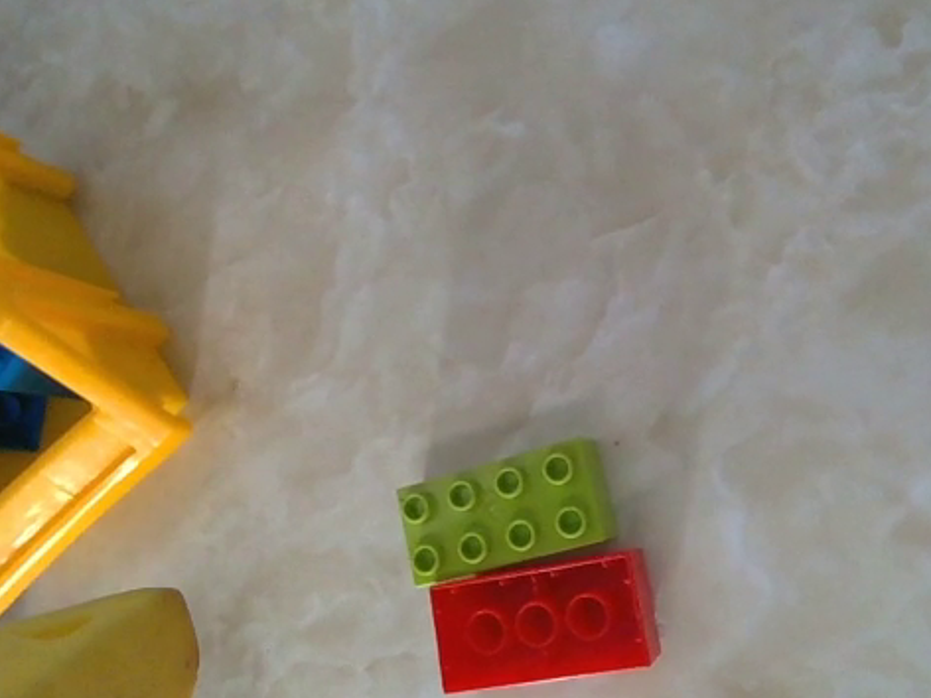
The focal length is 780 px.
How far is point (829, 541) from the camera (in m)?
0.228
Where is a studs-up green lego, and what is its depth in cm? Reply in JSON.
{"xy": [529, 505], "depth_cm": 23.5}
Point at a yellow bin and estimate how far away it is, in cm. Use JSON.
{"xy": [16, 253], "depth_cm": 26.6}
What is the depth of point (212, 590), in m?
0.284
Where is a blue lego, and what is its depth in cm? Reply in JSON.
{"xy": [8, 375], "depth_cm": 28.0}
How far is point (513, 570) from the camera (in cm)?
23.1
